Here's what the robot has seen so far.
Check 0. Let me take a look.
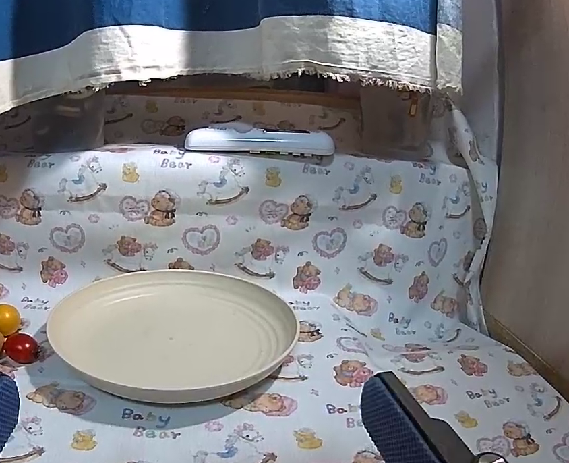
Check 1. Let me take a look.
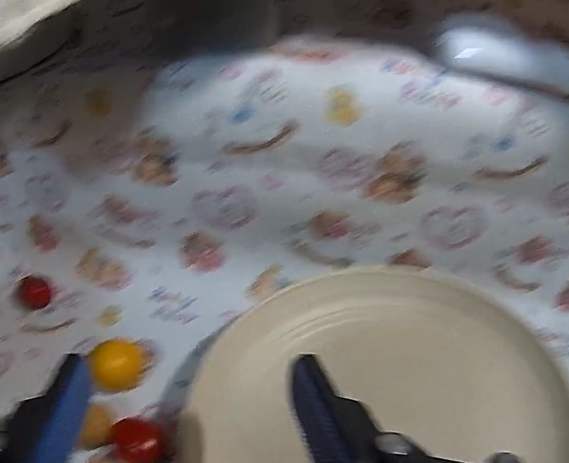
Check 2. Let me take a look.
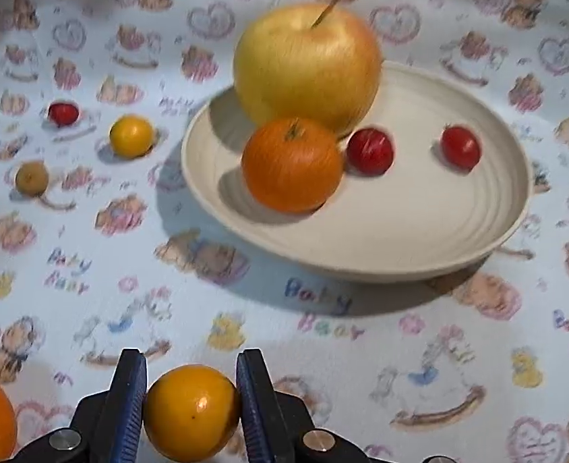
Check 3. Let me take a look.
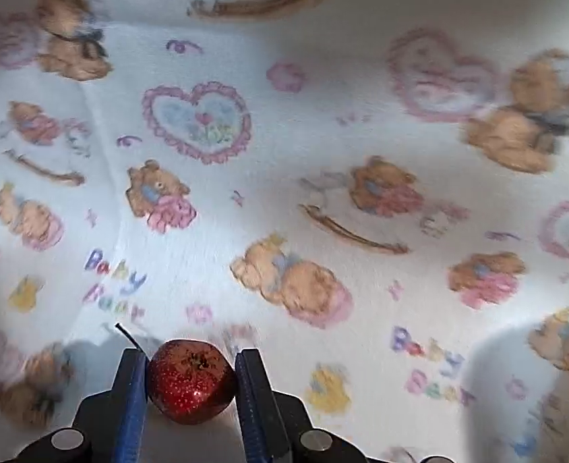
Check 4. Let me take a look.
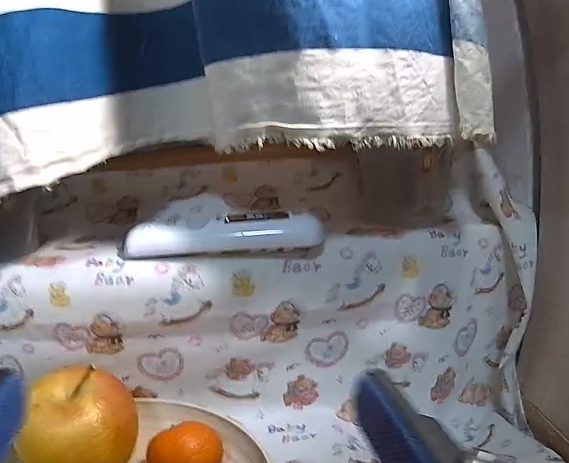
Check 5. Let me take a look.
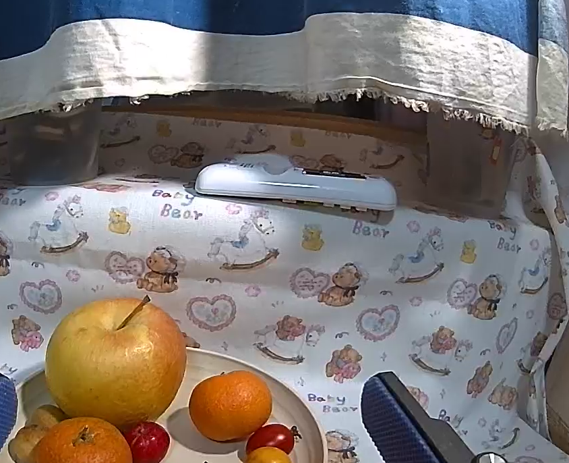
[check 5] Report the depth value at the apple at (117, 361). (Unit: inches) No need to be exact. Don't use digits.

Eight inches.

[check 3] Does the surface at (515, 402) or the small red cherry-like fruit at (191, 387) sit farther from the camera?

The surface at (515, 402).

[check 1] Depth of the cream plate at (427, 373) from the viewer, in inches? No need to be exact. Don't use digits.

Eight inches.

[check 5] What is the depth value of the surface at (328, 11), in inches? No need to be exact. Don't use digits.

Nine inches.

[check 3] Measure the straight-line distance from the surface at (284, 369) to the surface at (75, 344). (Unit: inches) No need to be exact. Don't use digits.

Three inches.

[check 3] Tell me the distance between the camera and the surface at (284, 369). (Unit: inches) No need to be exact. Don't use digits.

Five inches.

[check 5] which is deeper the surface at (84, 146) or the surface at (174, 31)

The surface at (84, 146).

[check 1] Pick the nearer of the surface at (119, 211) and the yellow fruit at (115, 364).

The yellow fruit at (115, 364).

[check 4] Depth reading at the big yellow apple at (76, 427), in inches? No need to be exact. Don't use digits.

Eight inches.

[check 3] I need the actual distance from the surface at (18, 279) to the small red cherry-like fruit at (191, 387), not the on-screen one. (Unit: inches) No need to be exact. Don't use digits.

Four inches.

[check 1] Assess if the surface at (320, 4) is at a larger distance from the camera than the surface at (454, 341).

Yes.

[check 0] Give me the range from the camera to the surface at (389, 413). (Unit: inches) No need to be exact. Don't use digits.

Four inches.

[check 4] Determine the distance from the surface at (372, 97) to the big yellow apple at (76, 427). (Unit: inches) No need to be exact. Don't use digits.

Ten inches.

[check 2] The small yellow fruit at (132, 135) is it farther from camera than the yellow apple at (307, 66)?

Yes.

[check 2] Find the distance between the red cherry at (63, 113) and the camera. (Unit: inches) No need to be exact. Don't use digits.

Twelve inches.

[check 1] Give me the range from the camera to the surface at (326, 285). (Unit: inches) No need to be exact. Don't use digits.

Nine inches.

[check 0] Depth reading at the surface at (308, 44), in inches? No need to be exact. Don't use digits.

Thirteen inches.

